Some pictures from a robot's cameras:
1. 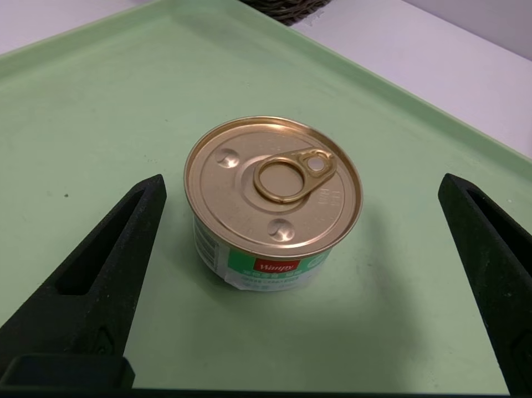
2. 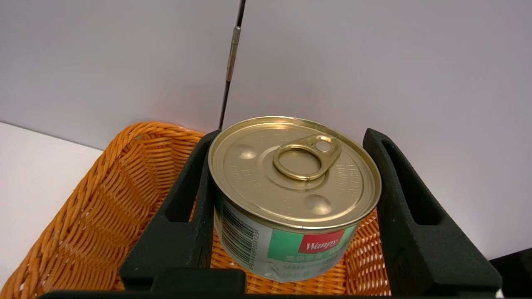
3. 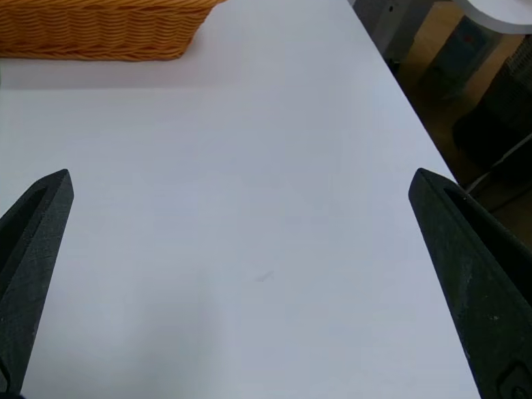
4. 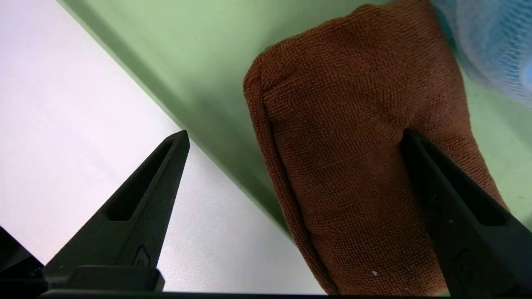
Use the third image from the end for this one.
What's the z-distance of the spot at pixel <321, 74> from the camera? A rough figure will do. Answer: ~20 centimetres
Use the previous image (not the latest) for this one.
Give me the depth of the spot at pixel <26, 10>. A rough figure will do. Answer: ~33 centimetres
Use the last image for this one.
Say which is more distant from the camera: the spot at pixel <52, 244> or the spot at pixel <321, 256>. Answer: The spot at pixel <52, 244>
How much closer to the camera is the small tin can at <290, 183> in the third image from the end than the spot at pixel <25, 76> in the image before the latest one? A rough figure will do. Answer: 29 centimetres
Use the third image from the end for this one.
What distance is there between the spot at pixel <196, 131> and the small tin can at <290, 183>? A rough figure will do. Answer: ~20 centimetres
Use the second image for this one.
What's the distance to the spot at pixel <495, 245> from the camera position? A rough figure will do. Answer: ~34 centimetres
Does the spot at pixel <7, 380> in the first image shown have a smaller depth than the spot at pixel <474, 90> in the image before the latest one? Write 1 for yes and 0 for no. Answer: 1
